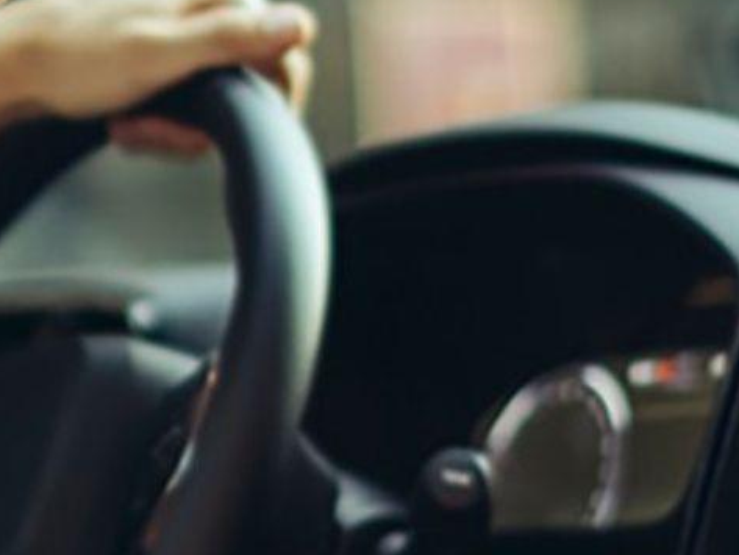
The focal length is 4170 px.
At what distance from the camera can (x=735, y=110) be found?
38.8ft

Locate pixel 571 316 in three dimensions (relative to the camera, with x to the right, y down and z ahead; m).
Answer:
(0.11, 0.02, 2.42)

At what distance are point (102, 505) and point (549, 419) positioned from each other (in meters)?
0.26

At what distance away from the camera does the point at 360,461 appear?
8.19 feet

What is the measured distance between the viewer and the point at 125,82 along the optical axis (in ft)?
7.65

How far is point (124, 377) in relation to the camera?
2286 mm

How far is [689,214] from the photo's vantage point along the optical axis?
88.8 inches

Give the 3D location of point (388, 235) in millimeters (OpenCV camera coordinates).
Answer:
(11, -25, 2492)

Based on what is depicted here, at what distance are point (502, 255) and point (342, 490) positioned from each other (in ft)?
0.72

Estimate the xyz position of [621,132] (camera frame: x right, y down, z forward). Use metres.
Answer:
(0.14, -0.08, 2.35)

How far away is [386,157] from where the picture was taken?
8.20 ft

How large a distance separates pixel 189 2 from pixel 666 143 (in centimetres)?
27

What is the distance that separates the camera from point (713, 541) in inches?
81.0

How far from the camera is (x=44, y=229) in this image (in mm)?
11739

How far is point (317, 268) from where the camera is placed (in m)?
2.12

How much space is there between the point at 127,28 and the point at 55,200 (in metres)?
9.15
